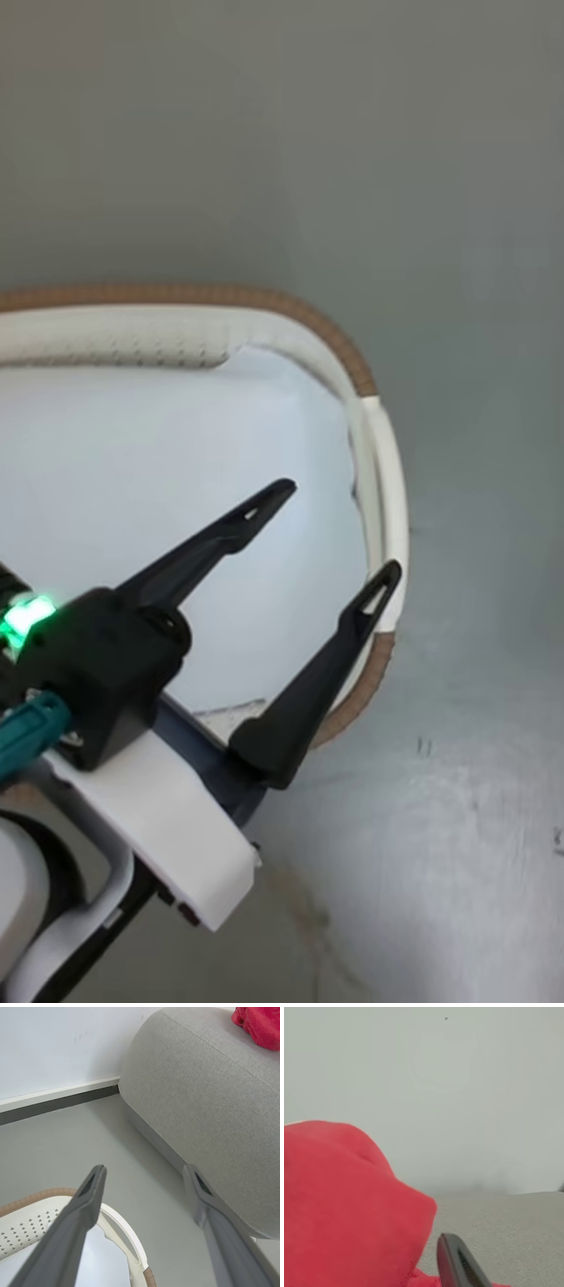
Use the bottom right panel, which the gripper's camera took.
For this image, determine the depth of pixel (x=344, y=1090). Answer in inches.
The distance between the lens and pixel (x=344, y=1090) is 16.7in.

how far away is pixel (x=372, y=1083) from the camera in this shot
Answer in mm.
From the lens, pixel (x=372, y=1083) is about 439mm away.

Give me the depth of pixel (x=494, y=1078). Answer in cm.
Pixel (x=494, y=1078) is at a depth of 55.9cm.

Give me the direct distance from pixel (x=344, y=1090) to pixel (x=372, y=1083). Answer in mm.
The straight-line distance between pixel (x=344, y=1090) and pixel (x=372, y=1083) is 34mm.

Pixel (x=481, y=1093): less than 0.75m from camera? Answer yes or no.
Yes

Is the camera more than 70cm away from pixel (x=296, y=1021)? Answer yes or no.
No

